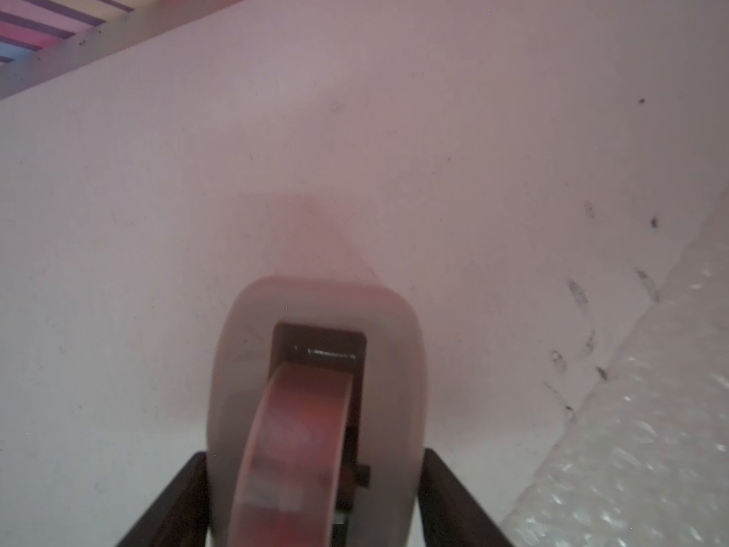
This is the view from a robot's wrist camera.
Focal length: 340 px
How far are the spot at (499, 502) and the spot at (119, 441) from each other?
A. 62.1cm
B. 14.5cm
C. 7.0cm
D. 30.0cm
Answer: B
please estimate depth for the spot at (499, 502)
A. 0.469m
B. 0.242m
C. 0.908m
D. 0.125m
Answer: D
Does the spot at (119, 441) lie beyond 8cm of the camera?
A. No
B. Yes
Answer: B
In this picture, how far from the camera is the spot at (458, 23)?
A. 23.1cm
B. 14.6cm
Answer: B
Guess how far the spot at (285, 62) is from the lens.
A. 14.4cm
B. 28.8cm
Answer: A
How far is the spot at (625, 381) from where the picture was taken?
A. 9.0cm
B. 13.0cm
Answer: B
